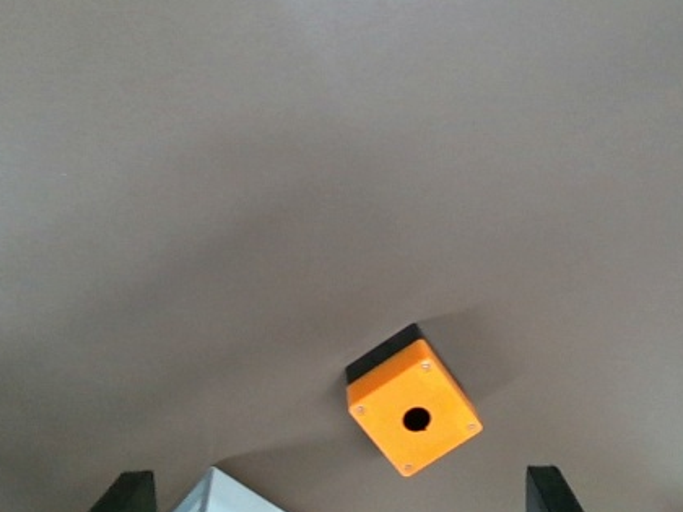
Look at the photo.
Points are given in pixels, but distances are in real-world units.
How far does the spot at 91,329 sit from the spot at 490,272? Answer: 315 mm
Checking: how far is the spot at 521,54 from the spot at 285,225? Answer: 214 mm
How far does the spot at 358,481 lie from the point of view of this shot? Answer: 556 mm
